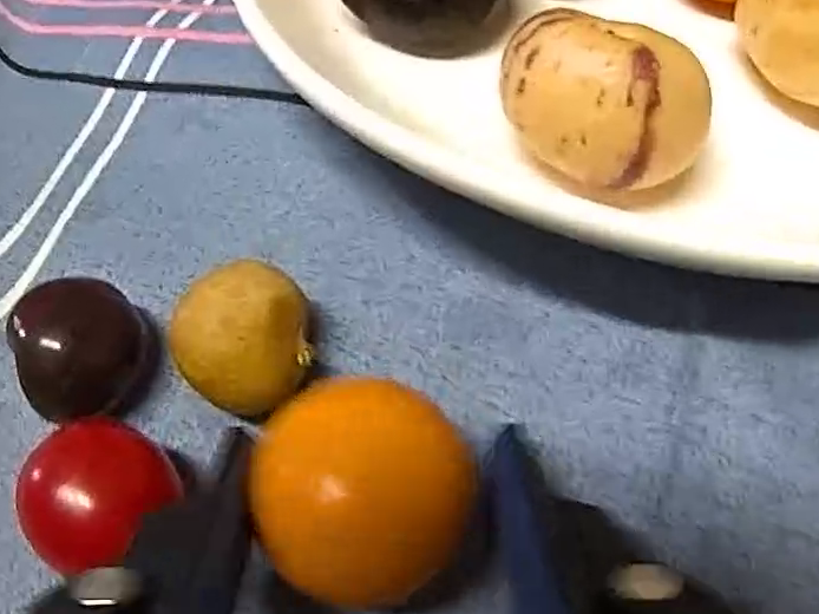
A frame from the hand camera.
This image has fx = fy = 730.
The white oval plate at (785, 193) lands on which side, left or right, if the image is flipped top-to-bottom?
Right
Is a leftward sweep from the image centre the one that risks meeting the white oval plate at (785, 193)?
No
